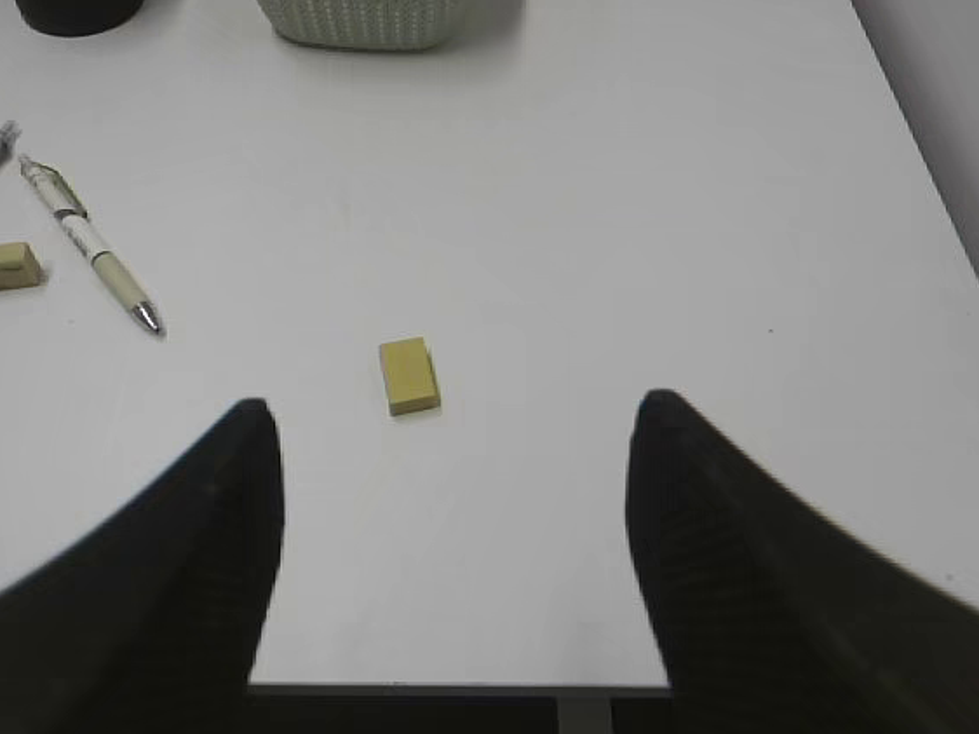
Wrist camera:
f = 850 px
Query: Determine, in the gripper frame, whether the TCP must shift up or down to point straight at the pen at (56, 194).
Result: down
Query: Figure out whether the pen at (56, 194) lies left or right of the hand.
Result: left
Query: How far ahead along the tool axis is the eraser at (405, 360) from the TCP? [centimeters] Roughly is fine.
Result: 23 cm
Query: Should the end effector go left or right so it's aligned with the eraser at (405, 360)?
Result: left
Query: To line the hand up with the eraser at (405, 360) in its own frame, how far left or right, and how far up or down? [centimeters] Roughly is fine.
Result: 2 cm left and 12 cm down
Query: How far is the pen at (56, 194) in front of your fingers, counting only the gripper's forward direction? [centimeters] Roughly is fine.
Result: 33 cm
